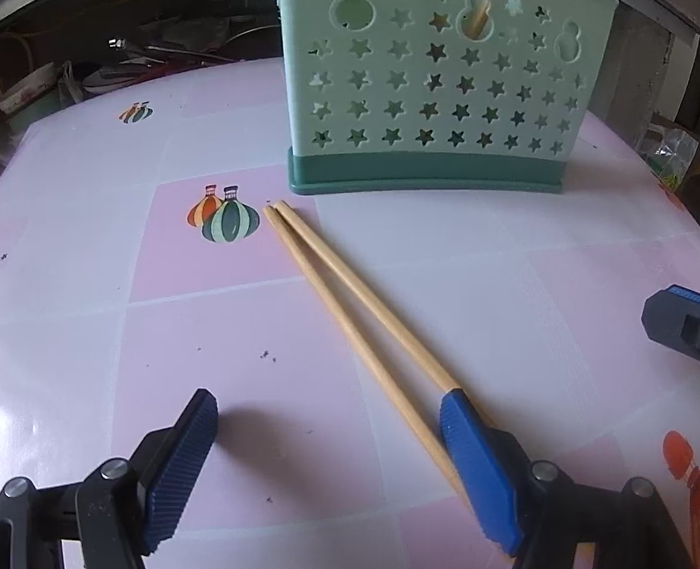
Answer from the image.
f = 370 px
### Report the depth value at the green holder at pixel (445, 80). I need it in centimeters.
The green holder at pixel (445, 80) sits about 16.3 cm away.

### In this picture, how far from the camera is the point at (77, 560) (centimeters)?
About 7.3 cm.

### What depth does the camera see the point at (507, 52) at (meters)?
Its depth is about 0.150 m.

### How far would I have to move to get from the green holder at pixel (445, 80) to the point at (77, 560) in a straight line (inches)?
About 10.2 in, straight-line.

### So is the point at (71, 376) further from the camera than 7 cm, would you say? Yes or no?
Yes.

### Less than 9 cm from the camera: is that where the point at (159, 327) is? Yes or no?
No.

